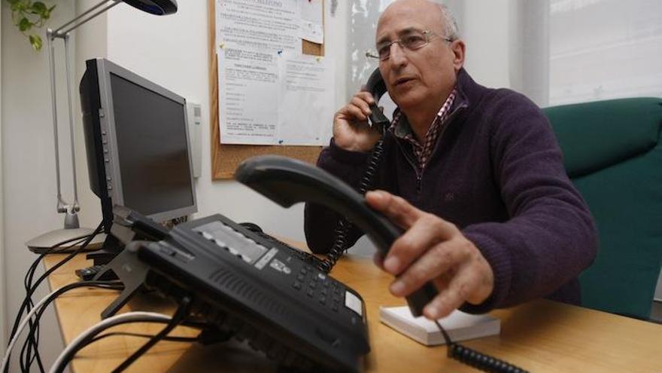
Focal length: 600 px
Input: What size is the white notice paper at (247, 96) along its longest edge? Use a full sentence.
Output: The length of the white notice paper at (247, 96) is about 0.27 m.
Input: What size is the paper with heading text at (305, 100) along its longest edge? Use a full sentence.
Output: The length of the paper with heading text at (305, 100) is about 0.27 m.
Input: What size is the man's glasses at (405, 43) along its longest edge? Use a full sentence.
Output: The length of the man's glasses at (405, 43) is about 0.19 m.
Input: Which is further off, the white notice paper at (247, 96) or the man's glasses at (405, 43)? Use a full sentence.
Output: When the white notice paper at (247, 96) and the man's glasses at (405, 43) are compared by camera distance, the farther is the white notice paper.
Input: what is distance of the computer monitor at (135, 143) to the camera
Use a full sentence.
Output: The computer monitor at (135, 143) lies at roughly 1.08 m from the camera.
Input: What does the white notice paper at (247, 96) measure across? Tell me briefly.
Output: The white notice paper at (247, 96) measures 0.17 m across.
